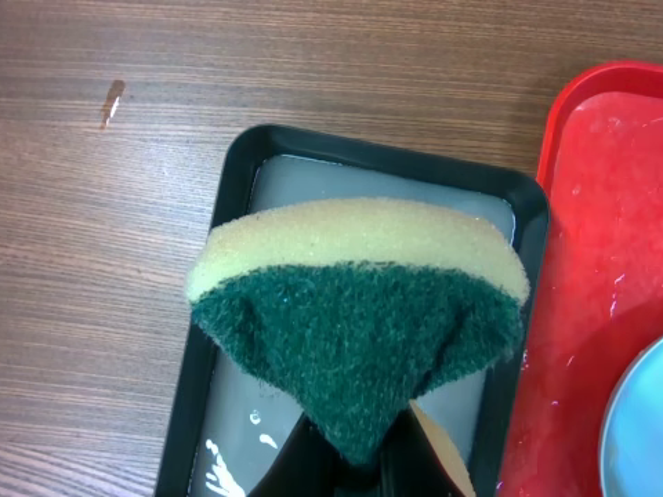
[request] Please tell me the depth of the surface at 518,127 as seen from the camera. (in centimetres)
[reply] The camera is 28.3 cm from the surface at 518,127.
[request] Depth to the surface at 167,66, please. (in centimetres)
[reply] Maybe 31.6 cm.
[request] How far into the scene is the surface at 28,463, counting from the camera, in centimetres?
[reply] Roughly 31.4 cm from the viewpoint.
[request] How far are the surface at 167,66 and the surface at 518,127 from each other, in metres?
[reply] 0.241 m or so.
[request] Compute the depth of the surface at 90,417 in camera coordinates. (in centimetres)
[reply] Somewhere near 30.9 cm.
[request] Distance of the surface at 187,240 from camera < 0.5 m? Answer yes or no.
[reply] Yes.
